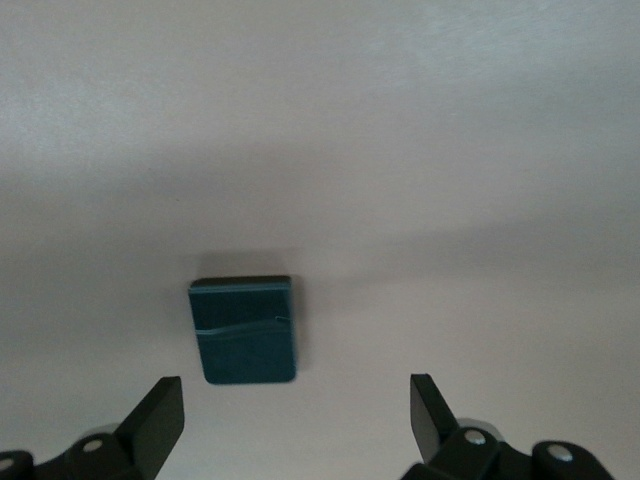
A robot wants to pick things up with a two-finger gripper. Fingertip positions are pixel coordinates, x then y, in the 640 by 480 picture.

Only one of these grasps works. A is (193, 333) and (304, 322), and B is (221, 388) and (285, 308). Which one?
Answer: A

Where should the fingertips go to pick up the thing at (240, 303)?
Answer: [[188, 332], [308, 326]]

